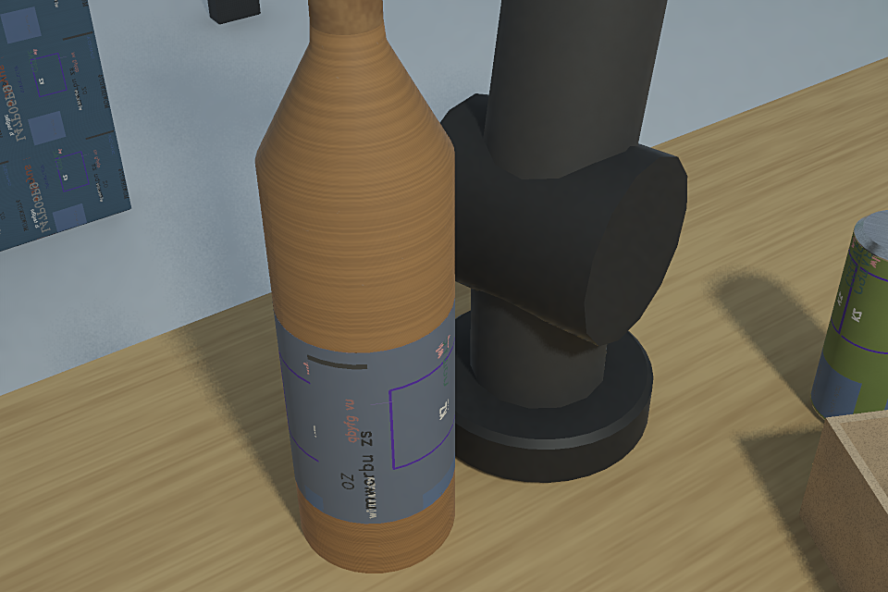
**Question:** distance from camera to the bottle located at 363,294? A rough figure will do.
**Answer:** Maybe 48 cm.

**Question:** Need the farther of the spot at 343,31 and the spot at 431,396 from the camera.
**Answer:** Probably the spot at 431,396.

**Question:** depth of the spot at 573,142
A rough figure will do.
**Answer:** Roughly 55 cm.

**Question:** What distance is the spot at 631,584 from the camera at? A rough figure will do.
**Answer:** 58 cm.

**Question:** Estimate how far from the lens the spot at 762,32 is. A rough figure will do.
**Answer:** 273 cm or so.

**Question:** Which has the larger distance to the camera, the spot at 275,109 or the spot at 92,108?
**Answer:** That's the spot at 275,109.

